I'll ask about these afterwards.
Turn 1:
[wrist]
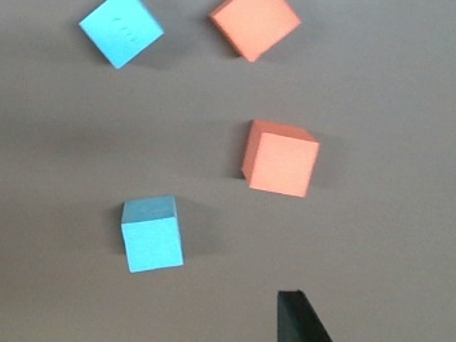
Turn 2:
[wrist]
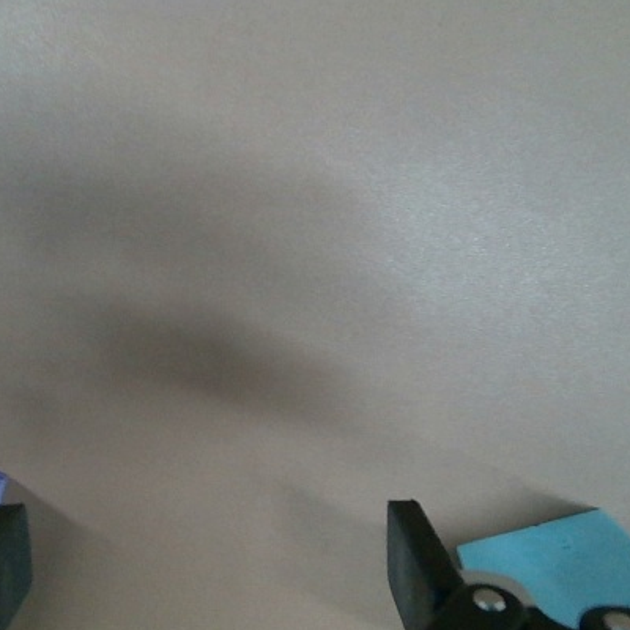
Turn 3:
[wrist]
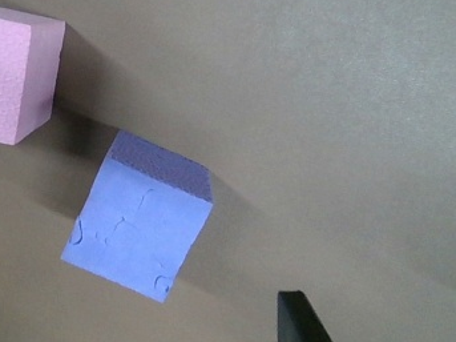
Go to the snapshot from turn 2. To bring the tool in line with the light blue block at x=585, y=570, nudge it right.
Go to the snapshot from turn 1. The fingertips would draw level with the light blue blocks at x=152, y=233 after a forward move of 37.7 cm.
